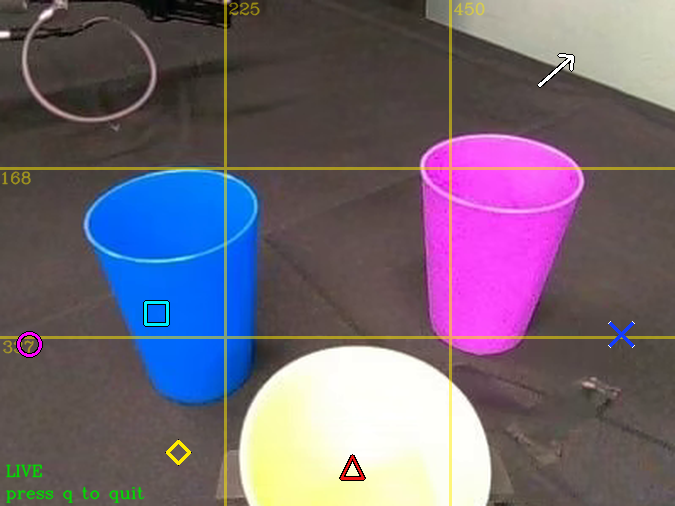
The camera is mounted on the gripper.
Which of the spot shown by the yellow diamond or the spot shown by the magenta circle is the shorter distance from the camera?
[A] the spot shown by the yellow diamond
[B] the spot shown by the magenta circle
[A]
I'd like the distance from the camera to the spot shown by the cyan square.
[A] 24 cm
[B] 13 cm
[A]
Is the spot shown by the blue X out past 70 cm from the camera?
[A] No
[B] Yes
[A]
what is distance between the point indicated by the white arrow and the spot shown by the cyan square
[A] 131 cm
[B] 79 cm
[B]
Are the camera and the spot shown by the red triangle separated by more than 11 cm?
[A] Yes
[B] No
[A]
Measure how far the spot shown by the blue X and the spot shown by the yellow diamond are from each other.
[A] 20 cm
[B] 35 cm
[A]
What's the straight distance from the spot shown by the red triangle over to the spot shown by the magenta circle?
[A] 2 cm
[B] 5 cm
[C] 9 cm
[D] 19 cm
[D]
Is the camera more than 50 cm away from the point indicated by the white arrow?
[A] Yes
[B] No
[A]
